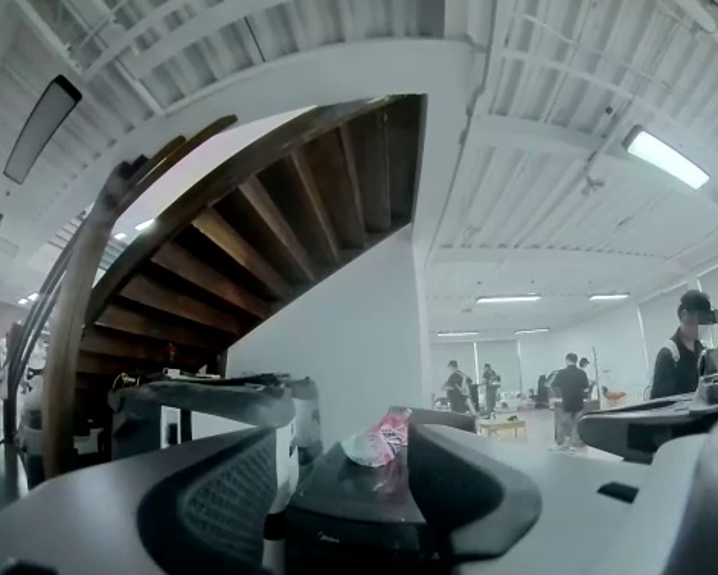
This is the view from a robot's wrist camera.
the spot at (159, 333) depth estimate (m) ... 1.32
greater camera distance (the spot at (294, 395), the spot at (380, 292)) ... spot at (380, 292)
z offset the spot at (442, 177) from the spot at (288, 418) (m) ... 0.80
